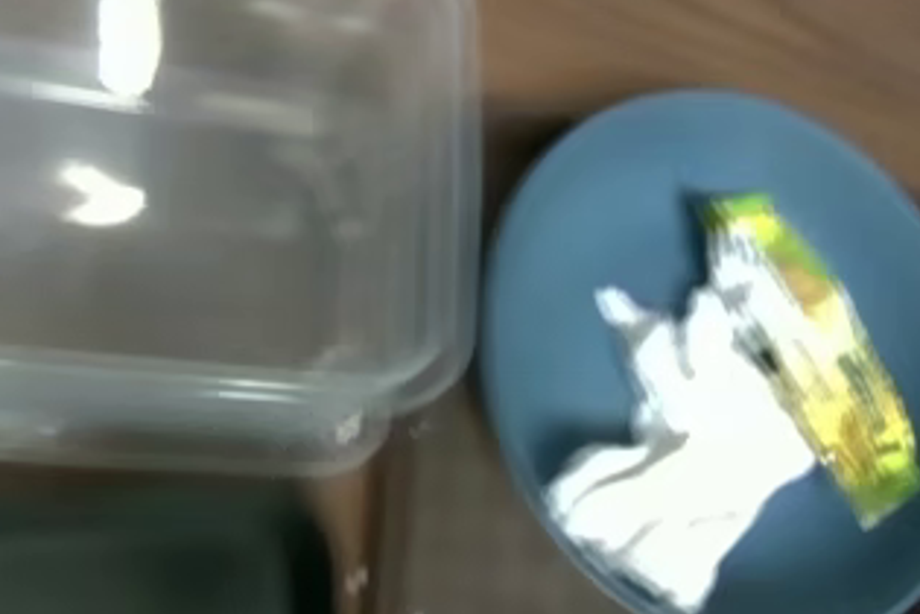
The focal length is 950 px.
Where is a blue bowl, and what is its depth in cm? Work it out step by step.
Location: (819, 577)
Edge pixels: (556, 148), (916, 597)
Span in pixels = √((916 − 556)² + (597 − 148)²) = 576 px
Physical span ≈ 19.9 cm
Distance from the camera = focal length × physical span ÷ span in pixels = 950 × 19.9 ÷ 576 = 32.8 cm
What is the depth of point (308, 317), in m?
0.340
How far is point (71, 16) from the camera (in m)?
0.308
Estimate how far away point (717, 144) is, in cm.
36.0
